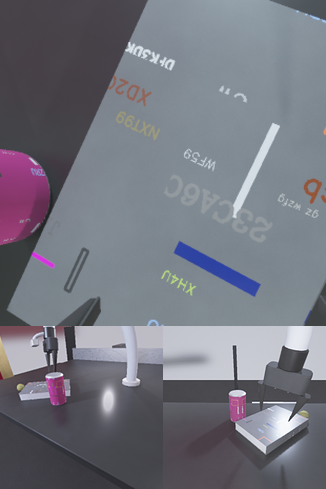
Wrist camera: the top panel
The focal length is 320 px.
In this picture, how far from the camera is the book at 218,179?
17.7 cm
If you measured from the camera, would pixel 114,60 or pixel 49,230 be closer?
pixel 49,230
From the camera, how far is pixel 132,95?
19.6 cm
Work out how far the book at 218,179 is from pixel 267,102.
5.0 cm
